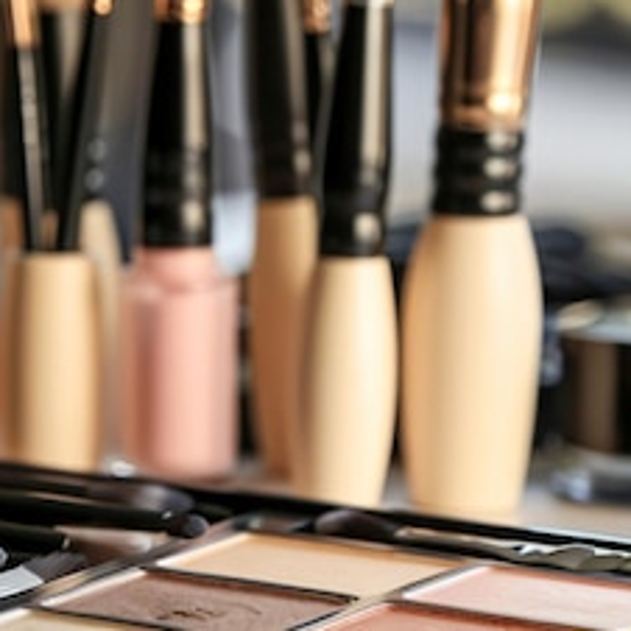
The z-distance from the camera to the eyeshadow pan at pixel (x=314, y=562) is 73 centimeters.
The depth of the makeup brush at pixel (x=487, y=107) is 79 centimeters.
The distance between the lens and the gold brush ferrule at pixel (x=490, y=20) is 79 centimeters.
Seen from the camera, point (x=350, y=358) lies at a depth of 79 centimeters.
From where the picture was taken, the beige brush handle at pixel (x=470, y=364) is about 80 centimeters away.
A string stretched from the beige brush handle at pixel (x=470, y=364) to the eyeshadow pan at pixel (x=314, y=562) would measure 8 centimeters.
From the viewpoint of this photo, point (x=490, y=487) is 80 centimeters away.
The distance from the camera to point (x=188, y=32) is 81 centimeters.
